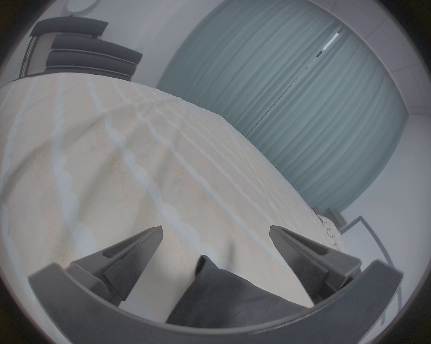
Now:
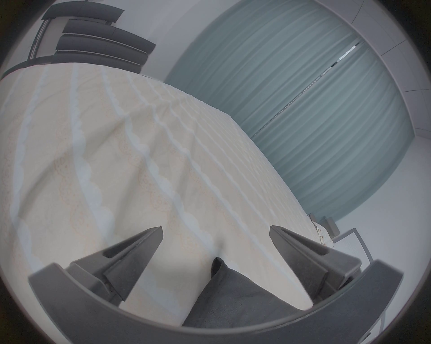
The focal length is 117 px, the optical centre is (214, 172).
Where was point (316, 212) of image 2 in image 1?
[320, 204]
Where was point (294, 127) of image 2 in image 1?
[287, 121]
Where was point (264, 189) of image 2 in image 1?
[261, 182]
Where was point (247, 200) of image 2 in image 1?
[242, 192]
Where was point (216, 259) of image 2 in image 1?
[201, 256]
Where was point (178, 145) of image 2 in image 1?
[160, 138]
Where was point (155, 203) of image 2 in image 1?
[127, 191]
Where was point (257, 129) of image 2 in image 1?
[251, 127]
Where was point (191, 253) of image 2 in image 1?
[168, 249]
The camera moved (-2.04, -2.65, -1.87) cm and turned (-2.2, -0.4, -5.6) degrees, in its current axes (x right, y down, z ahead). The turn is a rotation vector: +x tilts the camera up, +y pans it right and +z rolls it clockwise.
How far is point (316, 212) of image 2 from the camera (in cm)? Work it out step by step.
Match in image 1: (320, 204)
Lens distortion: too large to triangulate
Depth ~ 124.2 cm
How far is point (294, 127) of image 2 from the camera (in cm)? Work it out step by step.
Match in image 1: (287, 121)
Lens distortion: too large to triangulate
Depth ~ 110.2 cm
